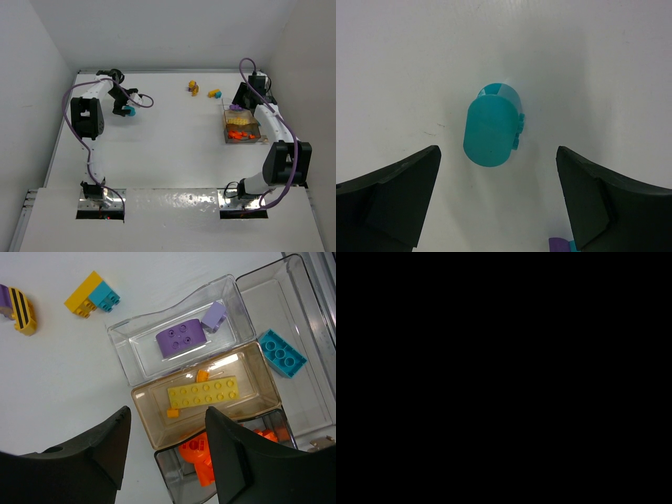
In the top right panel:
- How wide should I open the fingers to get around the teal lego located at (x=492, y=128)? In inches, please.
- Somewhere near 1.7 in.
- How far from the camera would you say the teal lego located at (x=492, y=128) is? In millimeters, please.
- That's 149 mm.
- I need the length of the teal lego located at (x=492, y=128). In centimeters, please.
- 6.7 cm, roughly.
